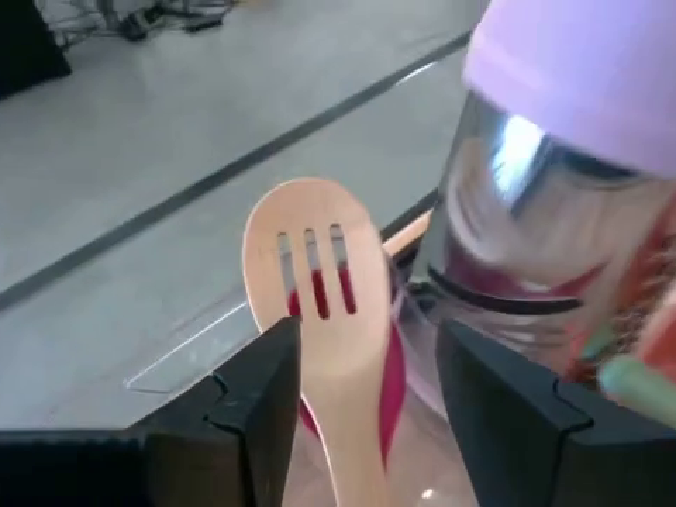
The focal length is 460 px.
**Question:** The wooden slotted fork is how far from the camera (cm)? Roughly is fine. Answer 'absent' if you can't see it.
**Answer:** 20

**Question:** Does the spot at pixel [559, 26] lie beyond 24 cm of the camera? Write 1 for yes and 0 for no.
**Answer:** 0

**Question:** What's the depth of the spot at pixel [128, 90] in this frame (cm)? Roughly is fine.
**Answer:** 207

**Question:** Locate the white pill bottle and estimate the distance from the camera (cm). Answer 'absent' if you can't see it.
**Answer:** absent

